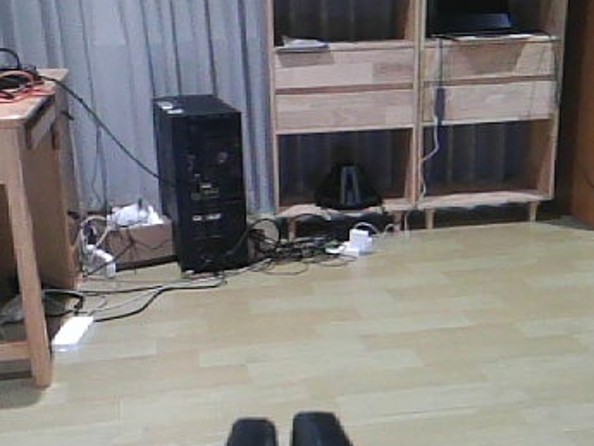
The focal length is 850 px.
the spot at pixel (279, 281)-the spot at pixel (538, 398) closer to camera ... the spot at pixel (538, 398)
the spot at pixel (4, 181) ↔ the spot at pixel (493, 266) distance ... 1.66 meters
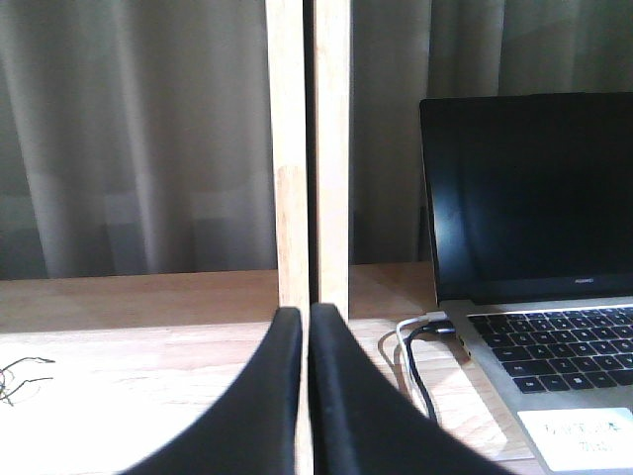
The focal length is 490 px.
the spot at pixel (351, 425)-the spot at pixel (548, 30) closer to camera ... the spot at pixel (351, 425)
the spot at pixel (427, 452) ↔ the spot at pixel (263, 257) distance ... 0.61 meters
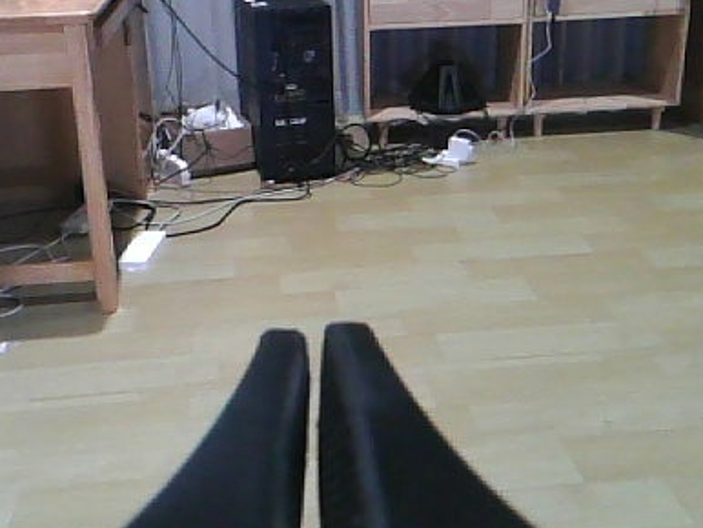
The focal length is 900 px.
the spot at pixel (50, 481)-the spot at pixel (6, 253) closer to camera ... the spot at pixel (50, 481)
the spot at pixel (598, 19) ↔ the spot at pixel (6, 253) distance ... 2.20 meters
